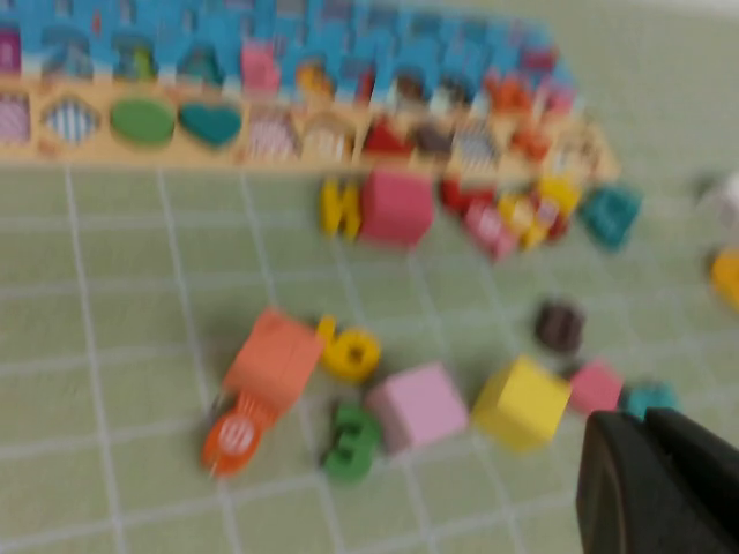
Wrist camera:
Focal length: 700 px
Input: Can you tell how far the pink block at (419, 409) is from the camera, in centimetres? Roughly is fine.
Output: Maybe 34 cm.
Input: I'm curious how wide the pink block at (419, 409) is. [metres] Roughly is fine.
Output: roughly 0.04 m
